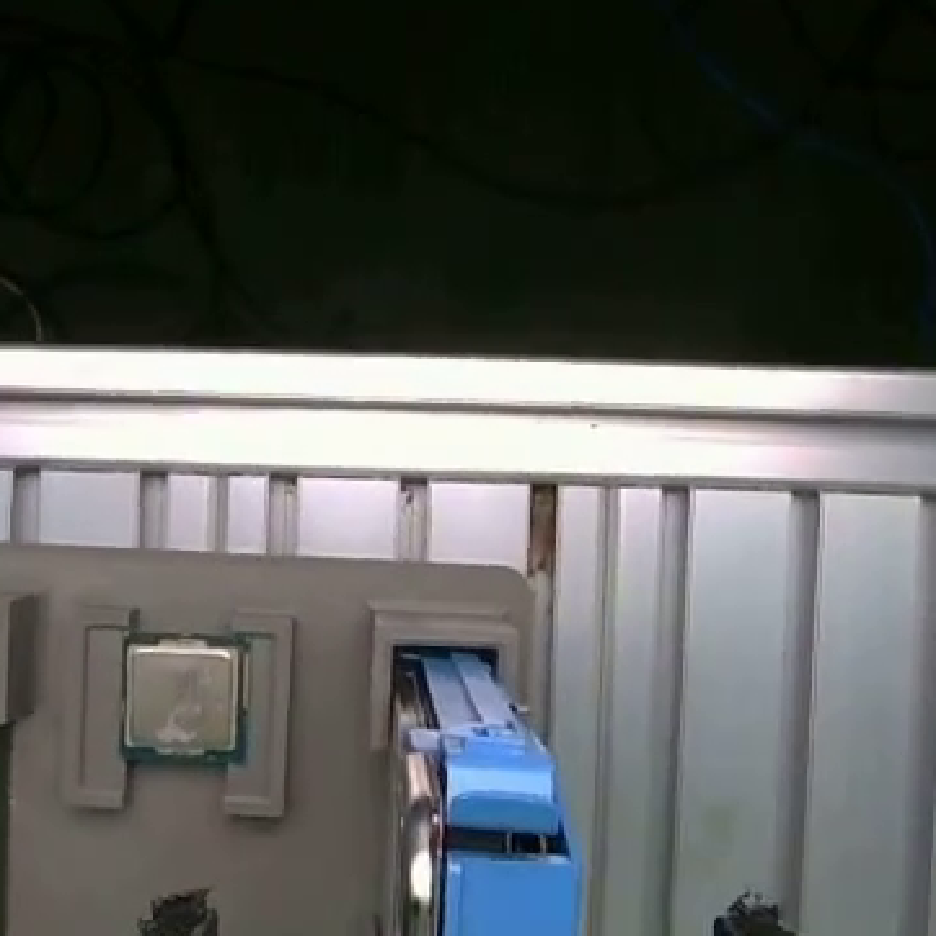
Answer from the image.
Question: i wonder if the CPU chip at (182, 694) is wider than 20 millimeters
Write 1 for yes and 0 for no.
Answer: 1

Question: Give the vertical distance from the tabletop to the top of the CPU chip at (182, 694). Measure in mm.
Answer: 21 millimeters

